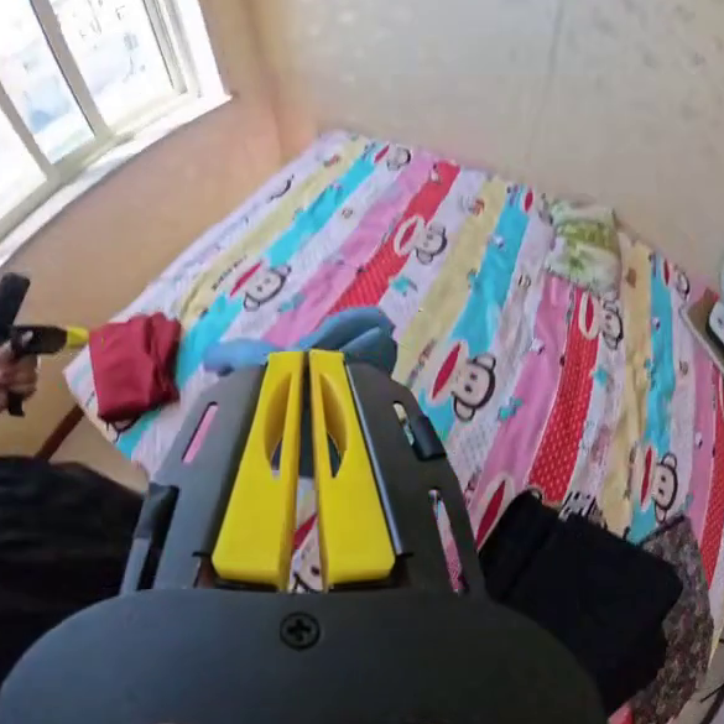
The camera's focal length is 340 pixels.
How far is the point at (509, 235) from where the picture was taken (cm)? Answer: 118.9
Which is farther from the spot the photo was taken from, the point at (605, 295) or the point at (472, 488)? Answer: point at (605, 295)
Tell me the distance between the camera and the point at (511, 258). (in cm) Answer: 113.9
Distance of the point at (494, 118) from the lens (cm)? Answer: 119.0
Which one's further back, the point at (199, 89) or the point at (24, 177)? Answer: point at (199, 89)
